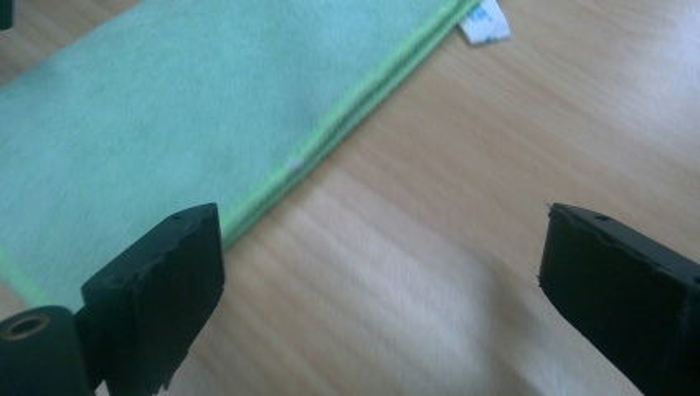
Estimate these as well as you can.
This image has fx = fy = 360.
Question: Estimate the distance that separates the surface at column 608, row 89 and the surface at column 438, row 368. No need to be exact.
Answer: roughly 131mm

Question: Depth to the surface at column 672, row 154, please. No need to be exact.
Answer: roughly 131mm

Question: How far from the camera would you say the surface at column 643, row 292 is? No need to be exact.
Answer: roughly 64mm

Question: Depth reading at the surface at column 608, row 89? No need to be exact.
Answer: roughly 146mm

